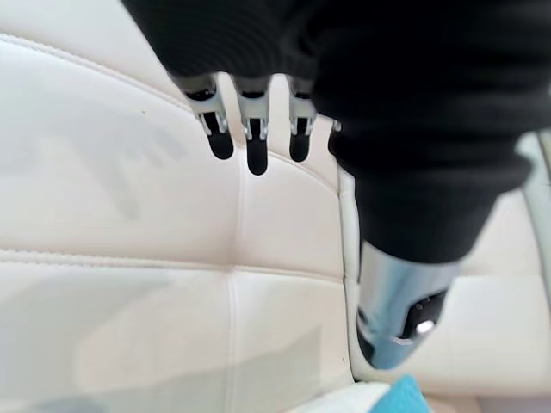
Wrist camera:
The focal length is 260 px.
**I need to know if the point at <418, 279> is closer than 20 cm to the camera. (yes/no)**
yes

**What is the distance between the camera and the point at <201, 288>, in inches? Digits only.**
11

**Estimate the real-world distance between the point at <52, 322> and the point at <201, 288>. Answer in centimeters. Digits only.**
13

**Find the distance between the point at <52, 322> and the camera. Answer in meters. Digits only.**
0.19

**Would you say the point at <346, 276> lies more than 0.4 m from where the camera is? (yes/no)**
yes

